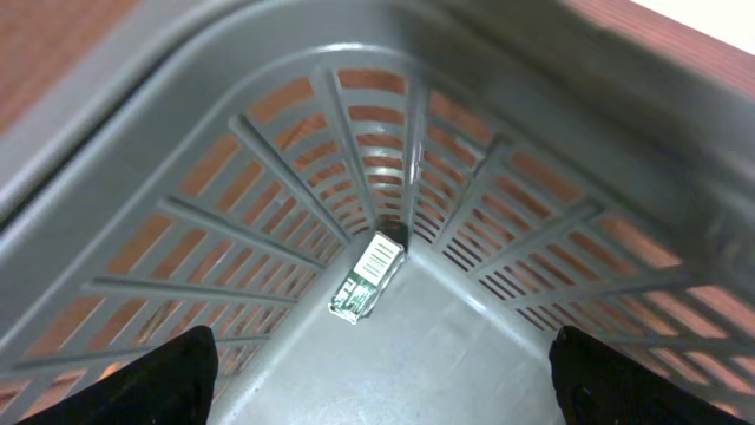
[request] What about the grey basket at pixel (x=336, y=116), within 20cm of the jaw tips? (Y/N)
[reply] Y
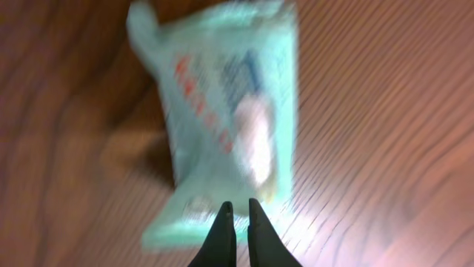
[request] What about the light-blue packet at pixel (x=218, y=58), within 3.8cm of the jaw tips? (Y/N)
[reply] N
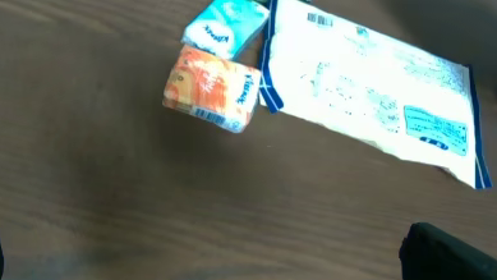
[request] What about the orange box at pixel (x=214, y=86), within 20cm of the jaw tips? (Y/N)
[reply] N
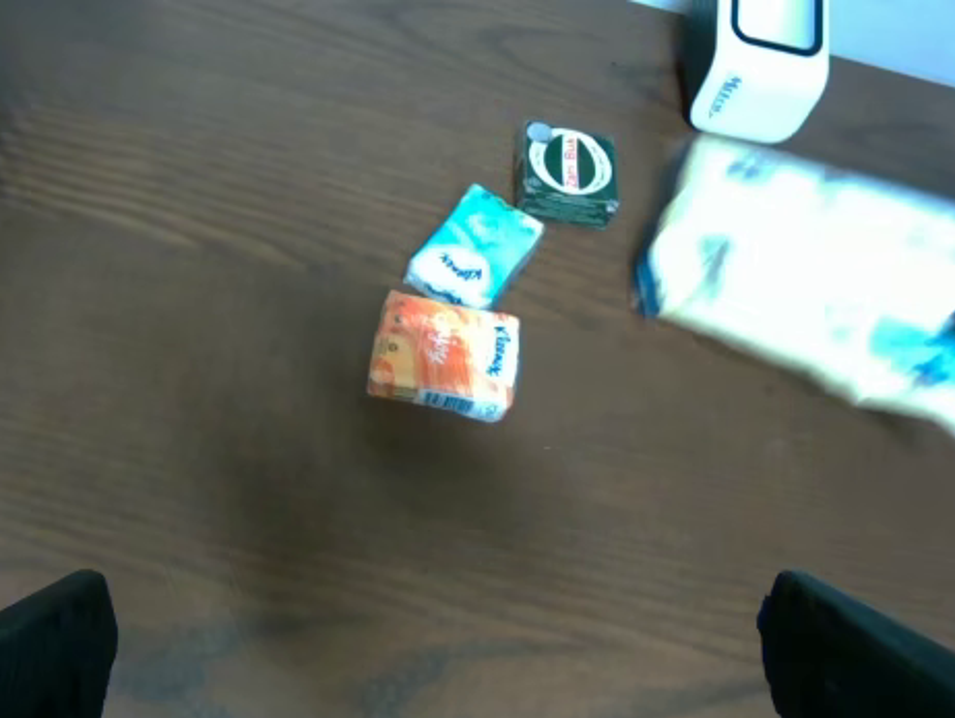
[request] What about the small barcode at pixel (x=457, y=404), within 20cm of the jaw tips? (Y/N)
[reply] N
